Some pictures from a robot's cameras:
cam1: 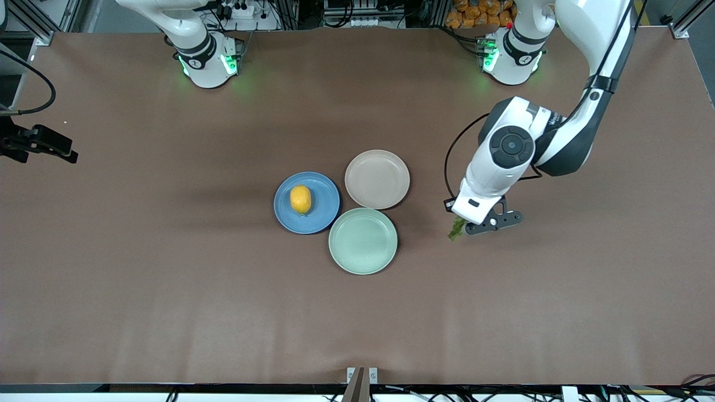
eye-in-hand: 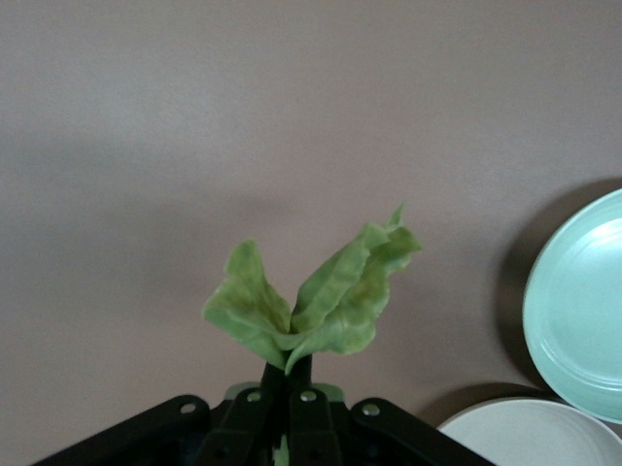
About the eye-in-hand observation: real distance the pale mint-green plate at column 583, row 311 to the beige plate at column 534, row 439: 12.2 cm
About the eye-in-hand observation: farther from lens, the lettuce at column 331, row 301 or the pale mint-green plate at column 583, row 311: The pale mint-green plate
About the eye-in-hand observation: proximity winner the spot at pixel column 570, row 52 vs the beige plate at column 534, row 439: The spot at pixel column 570, row 52
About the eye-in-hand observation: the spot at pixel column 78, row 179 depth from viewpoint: 32.0 cm
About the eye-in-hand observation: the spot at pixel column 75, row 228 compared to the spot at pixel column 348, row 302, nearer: The spot at pixel column 348, row 302
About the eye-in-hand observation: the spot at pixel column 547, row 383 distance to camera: 29.9 cm
